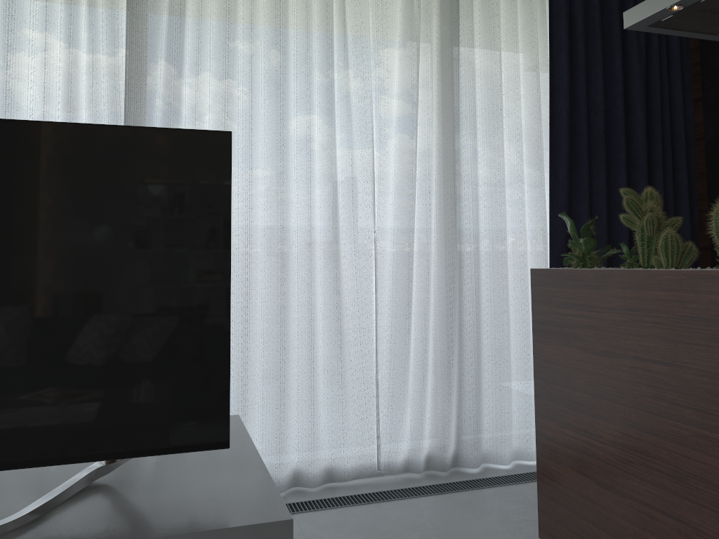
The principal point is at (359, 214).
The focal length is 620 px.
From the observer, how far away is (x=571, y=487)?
2059 mm

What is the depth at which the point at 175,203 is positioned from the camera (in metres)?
1.36

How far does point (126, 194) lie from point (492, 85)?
7.31 ft

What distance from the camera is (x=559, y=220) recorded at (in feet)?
10.3

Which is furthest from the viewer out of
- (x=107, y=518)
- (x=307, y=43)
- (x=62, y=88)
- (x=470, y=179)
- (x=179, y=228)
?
(x=470, y=179)

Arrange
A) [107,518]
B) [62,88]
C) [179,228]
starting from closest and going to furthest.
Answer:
[107,518] < [179,228] < [62,88]

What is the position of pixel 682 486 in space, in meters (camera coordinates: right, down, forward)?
(0.85, 0.71, 1.62)

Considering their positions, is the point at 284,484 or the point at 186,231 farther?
the point at 284,484

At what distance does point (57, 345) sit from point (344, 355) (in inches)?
65.3

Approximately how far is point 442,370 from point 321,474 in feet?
2.39

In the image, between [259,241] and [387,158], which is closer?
[259,241]

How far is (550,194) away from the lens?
124 inches

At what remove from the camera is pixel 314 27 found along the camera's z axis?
9.58 feet

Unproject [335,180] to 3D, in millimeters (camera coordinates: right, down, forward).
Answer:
(-107, -155, 2818)

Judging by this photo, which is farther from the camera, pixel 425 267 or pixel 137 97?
pixel 425 267

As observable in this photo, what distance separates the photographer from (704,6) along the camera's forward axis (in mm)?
2004

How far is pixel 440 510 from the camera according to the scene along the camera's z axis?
2480 mm

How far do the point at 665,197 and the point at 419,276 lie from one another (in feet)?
4.88

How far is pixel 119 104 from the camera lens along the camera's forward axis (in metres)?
2.62

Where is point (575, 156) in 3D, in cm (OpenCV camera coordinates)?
(113, -30, 323)

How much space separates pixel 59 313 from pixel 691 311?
1.51 m

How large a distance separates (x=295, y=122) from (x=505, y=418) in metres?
1.74

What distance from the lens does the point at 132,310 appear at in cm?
132
